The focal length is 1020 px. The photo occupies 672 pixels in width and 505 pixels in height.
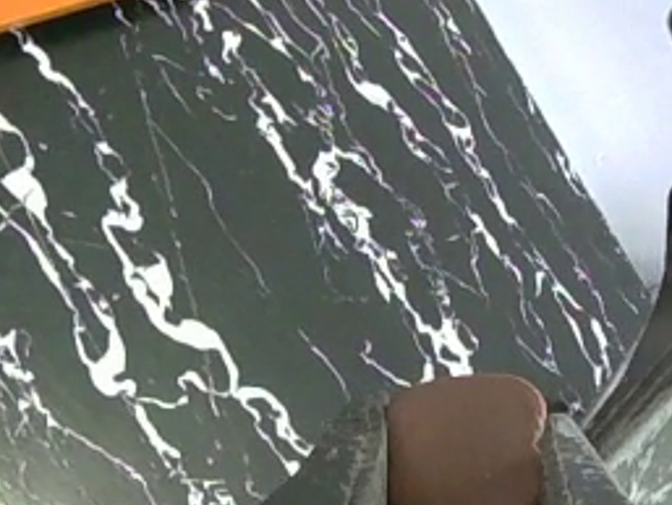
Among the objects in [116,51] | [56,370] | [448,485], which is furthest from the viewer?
[116,51]

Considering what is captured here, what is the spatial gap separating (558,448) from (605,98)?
686mm

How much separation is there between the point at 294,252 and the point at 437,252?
11.2 centimetres

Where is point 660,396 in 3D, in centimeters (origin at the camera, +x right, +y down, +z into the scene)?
(6.0, 2.7, 18.2)

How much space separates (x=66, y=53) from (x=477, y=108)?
0.997 ft

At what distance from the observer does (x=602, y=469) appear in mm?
113

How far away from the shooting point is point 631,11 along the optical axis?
28.85 inches

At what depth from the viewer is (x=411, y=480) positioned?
4.88 inches

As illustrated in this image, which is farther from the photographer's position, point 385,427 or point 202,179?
point 202,179

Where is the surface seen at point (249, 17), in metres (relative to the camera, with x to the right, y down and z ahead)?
(-0.043, -0.122, 0.548)

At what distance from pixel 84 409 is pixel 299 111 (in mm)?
217

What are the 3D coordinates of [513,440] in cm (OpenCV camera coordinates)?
(2.2, 2.3, 12.3)

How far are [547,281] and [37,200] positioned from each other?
13.73 inches

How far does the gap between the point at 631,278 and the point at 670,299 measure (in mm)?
541

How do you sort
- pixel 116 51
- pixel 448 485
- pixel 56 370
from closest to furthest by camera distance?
pixel 448 485, pixel 56 370, pixel 116 51

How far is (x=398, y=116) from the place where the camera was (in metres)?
0.61

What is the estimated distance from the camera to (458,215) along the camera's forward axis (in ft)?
2.00

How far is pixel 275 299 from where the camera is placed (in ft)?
1.56

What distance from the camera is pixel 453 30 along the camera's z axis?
69.4 cm

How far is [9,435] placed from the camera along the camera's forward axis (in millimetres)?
362

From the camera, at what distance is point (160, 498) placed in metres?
0.39

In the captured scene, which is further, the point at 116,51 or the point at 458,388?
the point at 116,51
